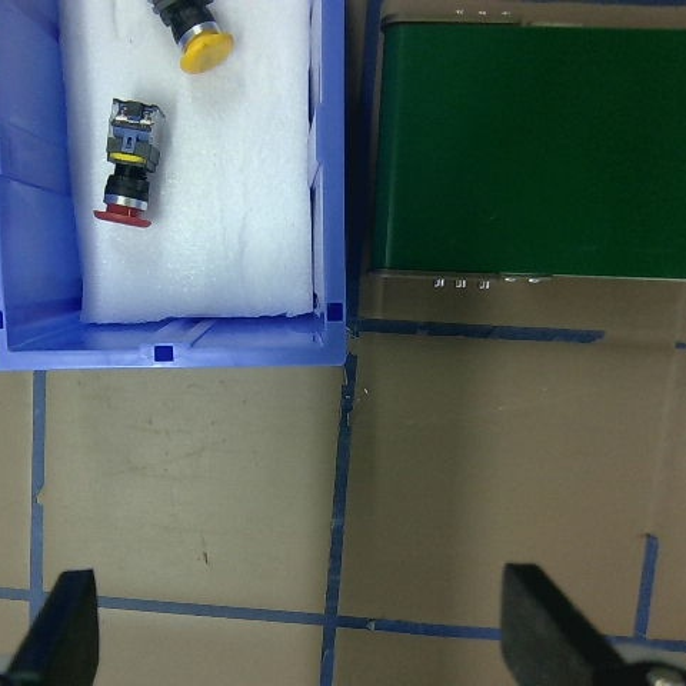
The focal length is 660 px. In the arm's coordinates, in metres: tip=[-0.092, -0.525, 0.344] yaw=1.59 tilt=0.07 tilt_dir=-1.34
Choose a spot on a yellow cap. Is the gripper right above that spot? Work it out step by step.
Yellow cap: pixel (207, 49)
Going straight down, the gripper lands at: (289, 366)
Offset right in the image ≈ -0.052 m
Offset up in the image ≈ 0.216 m
Image right, in the arm's axes = (cos(yaw), sin(yaw)) = (cos(1.59), sin(1.59)) = (-0.019, 1.000)
Image up, in the arm's axes = (-sin(yaw), cos(yaw)) = (-1.000, -0.019)
Move = offset right * image right + offset up * image up = -0.052 * (-0.019, 1.000) + 0.216 * (-1.000, -0.019) = (-0.215, -0.056) m
New position = tip + move = (-0.092, -0.525) + (-0.215, -0.056) = (-0.307, -0.581) m
Length of the move = sqrt((-0.215)^2 + (-0.056)^2) = 0.222 m
Lined up (within 0.02 m)? 0.222 >= 0.02, so no
